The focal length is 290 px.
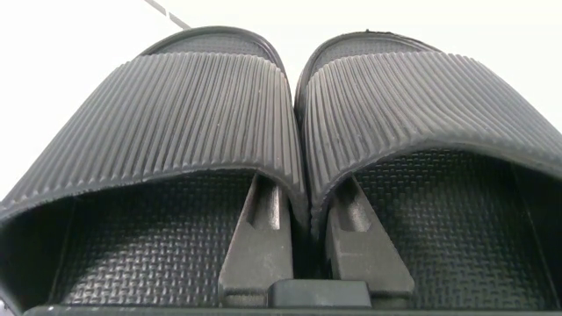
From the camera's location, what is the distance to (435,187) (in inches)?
4.26

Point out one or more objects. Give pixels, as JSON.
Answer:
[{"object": "black slippers", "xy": [211, 96]}]
